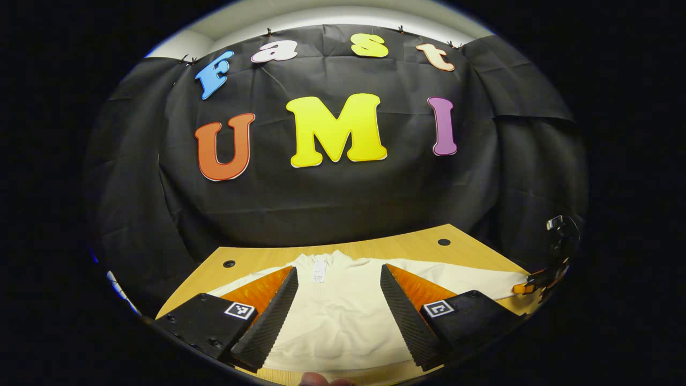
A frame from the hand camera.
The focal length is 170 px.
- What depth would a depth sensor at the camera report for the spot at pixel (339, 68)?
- Around 49.3 cm.
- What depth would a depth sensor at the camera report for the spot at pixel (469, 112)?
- Around 52.3 cm.
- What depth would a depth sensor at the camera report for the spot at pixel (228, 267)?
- Around 44.8 cm.
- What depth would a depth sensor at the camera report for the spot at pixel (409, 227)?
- Around 66.3 cm.
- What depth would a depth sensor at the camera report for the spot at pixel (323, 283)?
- Around 38.3 cm.
